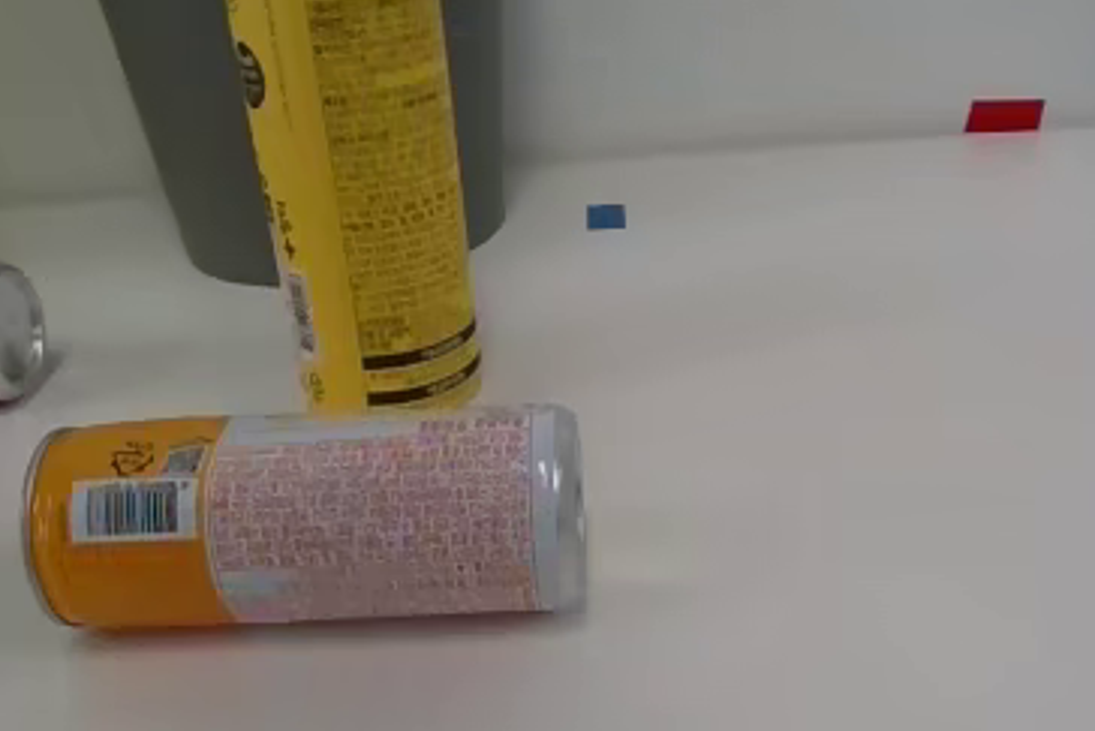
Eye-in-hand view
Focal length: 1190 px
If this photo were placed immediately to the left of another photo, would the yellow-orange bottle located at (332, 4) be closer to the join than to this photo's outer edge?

no

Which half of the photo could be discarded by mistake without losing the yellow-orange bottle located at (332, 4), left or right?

right

